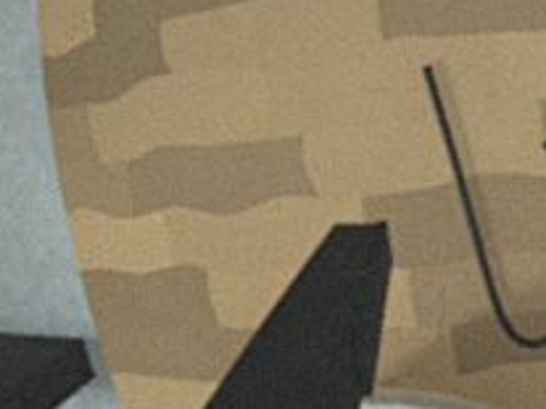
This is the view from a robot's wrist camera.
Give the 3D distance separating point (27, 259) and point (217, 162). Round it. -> Approx. 156 centimetres
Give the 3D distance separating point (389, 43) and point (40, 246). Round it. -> Approx. 156 centimetres
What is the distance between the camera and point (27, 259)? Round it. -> Approx. 163 centimetres
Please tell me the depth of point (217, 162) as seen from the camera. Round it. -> Approx. 25 centimetres
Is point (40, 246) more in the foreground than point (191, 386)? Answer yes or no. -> No
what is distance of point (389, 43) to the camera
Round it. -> Approx. 21 centimetres
